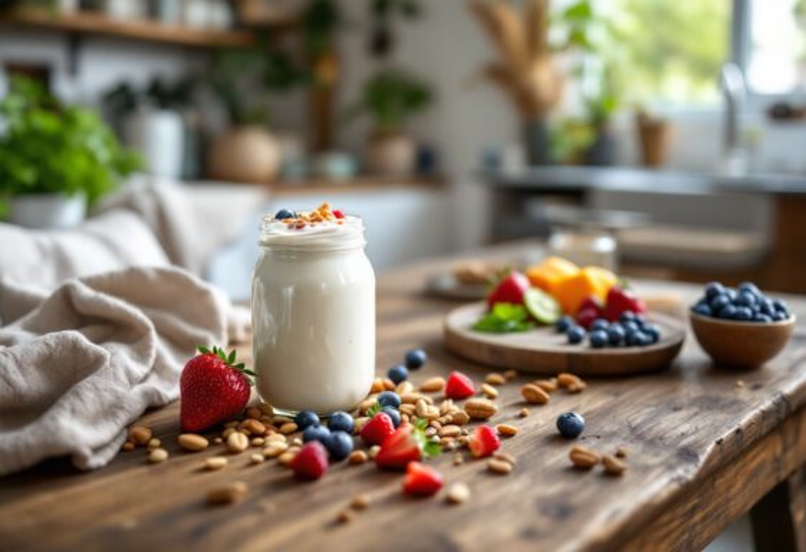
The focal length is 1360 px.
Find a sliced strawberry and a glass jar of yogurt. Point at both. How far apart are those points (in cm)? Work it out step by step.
Sliced strawberry: pixel (405, 446), depth ≈ 74.4 cm
Glass jar of yogurt: pixel (313, 312), depth ≈ 80.7 cm
Offset across the image ≈ 9.0 cm
Depth offset = 80.7 − 74.4 = 6.3 cm
Straight-line distance = √(offset across the image² + depth offset²) = √(9.0² + 6.3²) = 11.0 cm
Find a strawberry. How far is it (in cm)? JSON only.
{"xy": [211, 388], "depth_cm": 79.2}
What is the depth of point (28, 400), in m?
0.781
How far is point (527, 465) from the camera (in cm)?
75.2
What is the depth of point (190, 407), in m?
0.789
